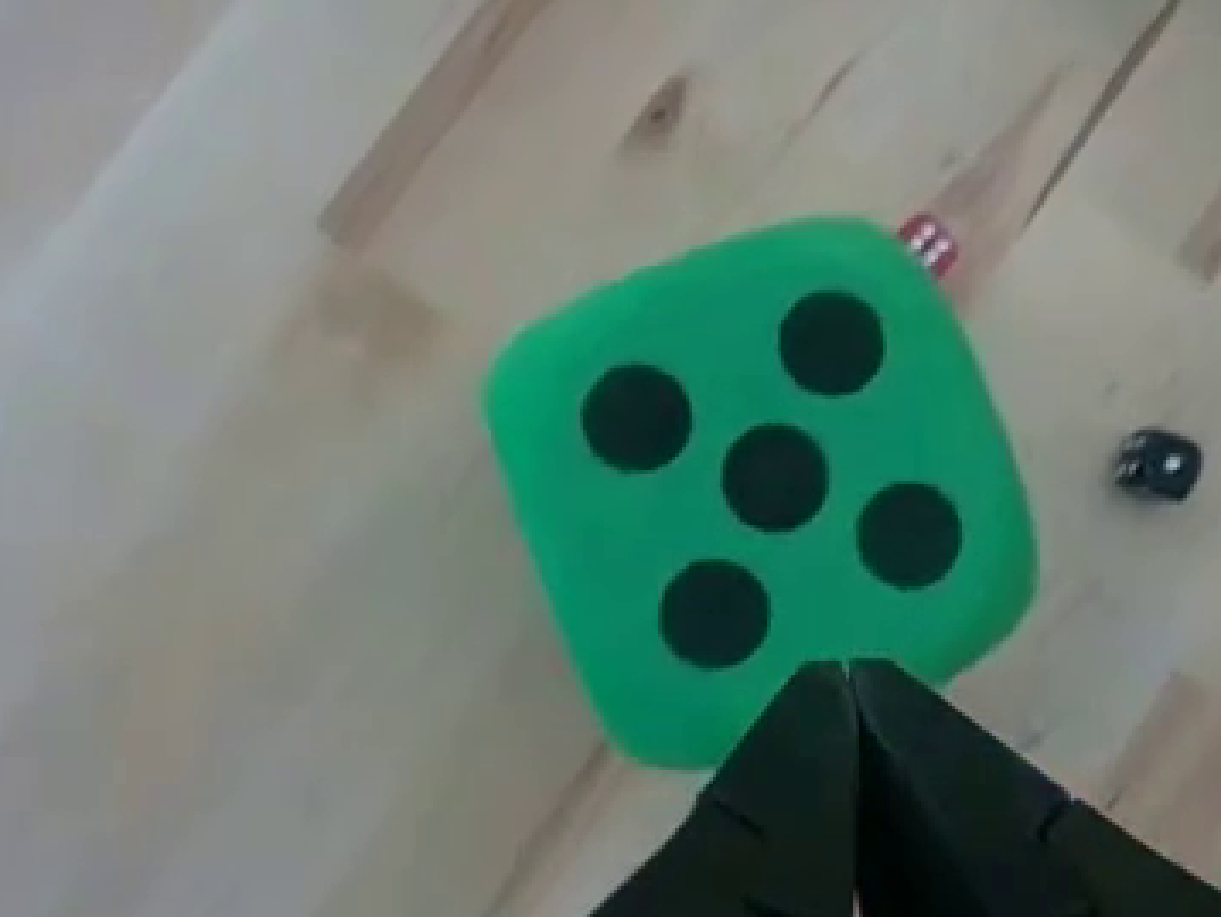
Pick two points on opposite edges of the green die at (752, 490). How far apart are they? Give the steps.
True size ≈ 7.6 cm
Opposite edges: (540, 568), (991, 403)
Apparent size = √((991 - 540)² + (568 - 403)²) = 480 px
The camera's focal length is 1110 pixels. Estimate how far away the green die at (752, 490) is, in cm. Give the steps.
Depth = focal length · true size / apparent size = 1110 · 7.6 / 480 = 17.6 cm
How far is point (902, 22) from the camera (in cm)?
25.7
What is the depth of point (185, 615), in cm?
24.0
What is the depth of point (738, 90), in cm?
25.4
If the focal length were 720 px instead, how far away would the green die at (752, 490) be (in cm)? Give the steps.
Depth = focal length · true size / apparent size = 720 · 7.6 / 480 = 11.4 cm
